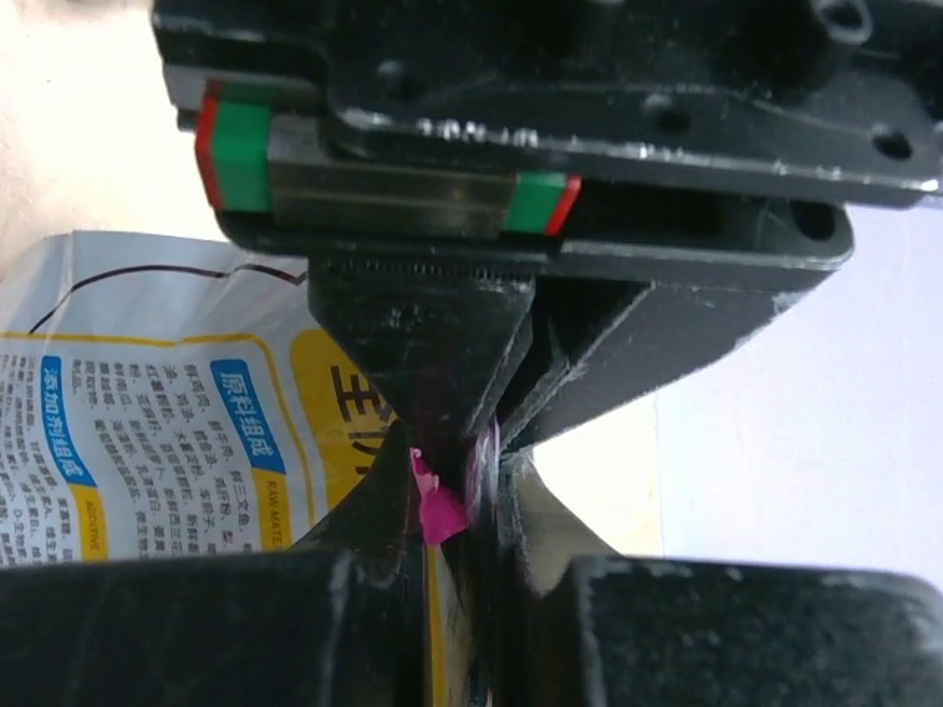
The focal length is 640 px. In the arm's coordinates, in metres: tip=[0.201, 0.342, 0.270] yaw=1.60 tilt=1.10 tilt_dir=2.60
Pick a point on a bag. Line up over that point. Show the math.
Bag: pixel (125, 427)
Going straight down, the gripper lands at: (98, 427)
Gap right in the image ≈ -0.046 m (as if seen from straight overhead; perspective puts the point's pixel right of the landing spot)
Gap up in the image ≈ 0.009 m
Image right, in the arm's axes = (cos(yaw), sin(yaw)) = (cos(1.60), sin(1.60)) = (-0.029, 1.000)
Image up, in the arm's axes = (-sin(yaw), cos(yaw)) = (-1.000, -0.029)
Move = gap right × image right + gap up × image up = -0.046 × (-0.029, 1.000) + 0.009 × (-1.000, -0.029) = (-0.008, -0.046) m
Goal = tip + move = (0.201, 0.342) + (-0.008, -0.046) = (0.193, 0.296) m
Length of the move = √((-0.008)² + (-0.046)²) = 0.047 m
Lined up to begin with (within 0.02 m)? 0.047 ≥ 0.02, so no
